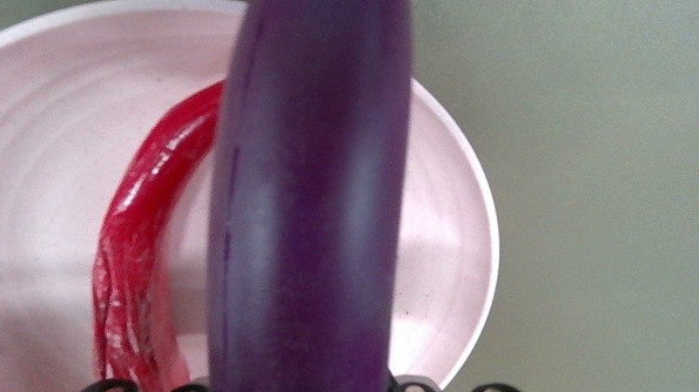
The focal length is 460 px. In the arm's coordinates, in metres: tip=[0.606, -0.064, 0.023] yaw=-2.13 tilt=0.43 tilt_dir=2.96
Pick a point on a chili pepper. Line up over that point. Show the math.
Chili pepper: at (139, 262)
Where the gripper would land: (313, 286)
Gap right in the picture ≈ -0.057 m
Gap up in the picture ≈ 0.041 m
Picture right, in the arm's axes = (cos(yaw), sin(yaw)) = (cos(-2.13), sin(-2.13)) = (-0.531, -0.848)
Picture up, in the arm's axes = (-sin(yaw), cos(yaw)) = (0.848, -0.531)
Move = gap right × picture right + gap up × picture up = -0.057 × (-0.531, -0.848) + 0.041 × (0.848, -0.531) = (0.065, 0.027) m
Goal = tip + move = (0.606, -0.064) + (0.065, 0.027) = (0.671, -0.037) m
Length of the move = √(0.065² + 0.027²) = 0.070 m
Lined up before moving (within 0.02 m)? 0.070 ≥ 0.02, so no
